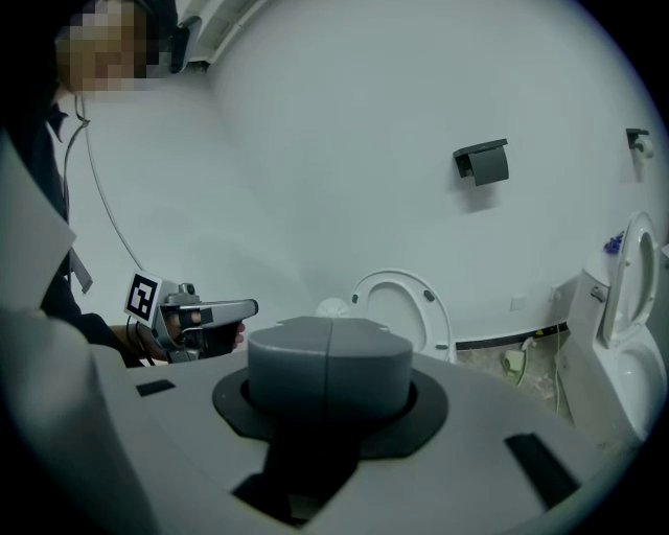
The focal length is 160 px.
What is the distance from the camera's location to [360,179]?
0.656 metres

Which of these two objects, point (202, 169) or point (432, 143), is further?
point (202, 169)

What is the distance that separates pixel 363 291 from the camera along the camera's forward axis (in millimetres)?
566

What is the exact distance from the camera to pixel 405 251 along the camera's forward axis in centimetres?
71.3

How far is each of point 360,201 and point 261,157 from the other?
703 millimetres

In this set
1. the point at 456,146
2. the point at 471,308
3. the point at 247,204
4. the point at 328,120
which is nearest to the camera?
the point at 456,146

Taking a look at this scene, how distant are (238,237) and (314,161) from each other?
606 mm

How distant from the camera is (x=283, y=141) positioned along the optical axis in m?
0.723

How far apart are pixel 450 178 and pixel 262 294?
1.093 m

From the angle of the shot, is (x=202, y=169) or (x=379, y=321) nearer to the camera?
(x=379, y=321)

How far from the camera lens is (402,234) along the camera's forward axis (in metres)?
0.682

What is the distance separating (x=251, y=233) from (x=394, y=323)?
93.4 cm

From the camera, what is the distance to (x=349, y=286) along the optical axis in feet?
3.240

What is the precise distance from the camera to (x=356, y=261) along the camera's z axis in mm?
874

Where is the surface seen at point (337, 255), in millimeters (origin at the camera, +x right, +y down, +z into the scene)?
(16, -61, 917)

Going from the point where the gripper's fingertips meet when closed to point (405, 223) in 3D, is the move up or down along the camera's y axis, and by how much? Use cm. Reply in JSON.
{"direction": "up", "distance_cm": 24.4}

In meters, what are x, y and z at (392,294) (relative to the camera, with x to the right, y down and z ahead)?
(0.203, 0.099, 0.527)

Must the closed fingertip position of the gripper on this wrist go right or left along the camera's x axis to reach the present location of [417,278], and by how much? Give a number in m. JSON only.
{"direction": "right", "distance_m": 0.255}

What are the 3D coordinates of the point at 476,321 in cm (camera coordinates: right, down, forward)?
(78.5, 30.8, 67.2)

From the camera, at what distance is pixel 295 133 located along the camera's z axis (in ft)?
2.206

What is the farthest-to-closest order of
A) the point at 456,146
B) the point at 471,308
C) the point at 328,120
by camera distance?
the point at 471,308 → the point at 328,120 → the point at 456,146

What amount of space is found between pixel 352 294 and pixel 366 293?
0.195 feet

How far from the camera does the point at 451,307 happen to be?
0.716 m

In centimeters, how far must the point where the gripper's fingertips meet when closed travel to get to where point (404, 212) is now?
67.6

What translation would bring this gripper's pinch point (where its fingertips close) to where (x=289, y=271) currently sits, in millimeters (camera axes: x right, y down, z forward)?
(-311, -15, 971)

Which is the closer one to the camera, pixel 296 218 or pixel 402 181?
pixel 402 181

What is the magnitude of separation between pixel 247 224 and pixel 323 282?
0.632 meters
